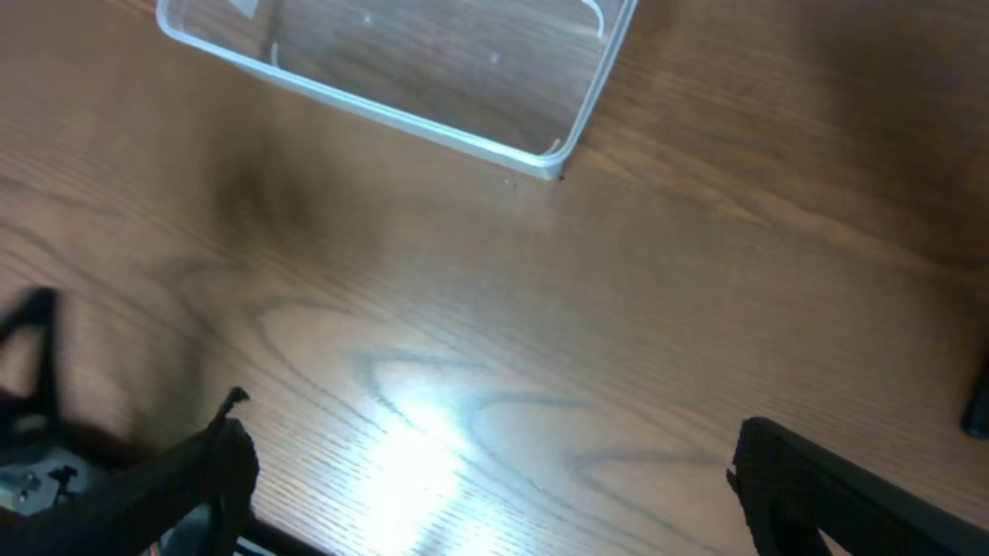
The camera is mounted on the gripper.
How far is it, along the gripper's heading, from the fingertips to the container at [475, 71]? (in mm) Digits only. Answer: 381
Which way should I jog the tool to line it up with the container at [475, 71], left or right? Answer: left
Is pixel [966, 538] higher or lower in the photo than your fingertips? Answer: lower
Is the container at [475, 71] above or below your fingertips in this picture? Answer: above
